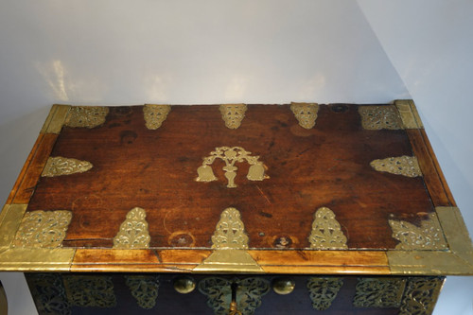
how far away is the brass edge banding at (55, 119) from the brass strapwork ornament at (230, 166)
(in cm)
About 43 centimetres.
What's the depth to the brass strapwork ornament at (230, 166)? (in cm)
Approximately 152 centimetres.
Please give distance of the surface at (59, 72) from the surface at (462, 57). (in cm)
Close to 93 centimetres.
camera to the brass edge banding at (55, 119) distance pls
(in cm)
Looks like 162 centimetres.
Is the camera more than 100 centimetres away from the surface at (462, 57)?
Yes
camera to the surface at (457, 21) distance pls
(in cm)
Approximately 157 centimetres.
